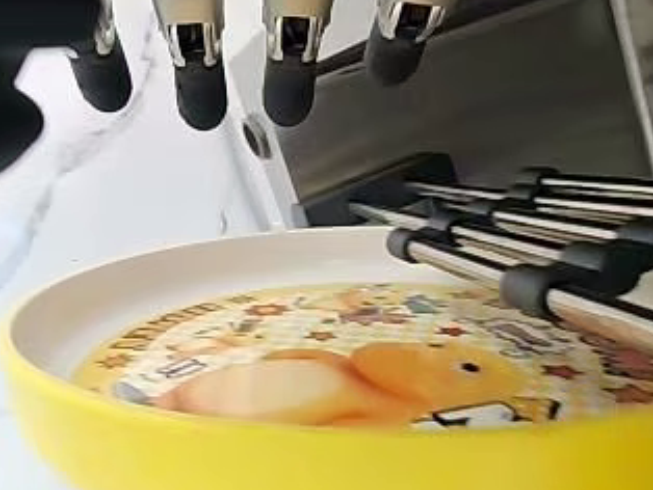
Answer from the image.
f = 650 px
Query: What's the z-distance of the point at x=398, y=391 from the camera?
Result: Close to 7.1 inches.
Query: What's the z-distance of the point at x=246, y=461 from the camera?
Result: Close to 5.0 inches.
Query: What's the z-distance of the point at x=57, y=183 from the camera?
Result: Close to 19.5 inches.
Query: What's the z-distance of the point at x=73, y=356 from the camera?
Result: Close to 8.4 inches.
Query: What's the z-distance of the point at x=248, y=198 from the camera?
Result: Close to 21.2 inches.
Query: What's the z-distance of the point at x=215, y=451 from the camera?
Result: Close to 5.0 inches.
